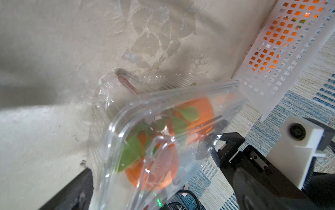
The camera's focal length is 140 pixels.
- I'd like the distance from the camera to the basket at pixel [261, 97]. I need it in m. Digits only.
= 0.308
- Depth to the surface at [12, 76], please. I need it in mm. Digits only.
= 72
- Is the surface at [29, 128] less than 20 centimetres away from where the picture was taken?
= Yes
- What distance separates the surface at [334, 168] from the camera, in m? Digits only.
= 0.443
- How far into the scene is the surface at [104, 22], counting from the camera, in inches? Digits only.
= 3.4
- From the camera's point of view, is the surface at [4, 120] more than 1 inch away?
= Yes
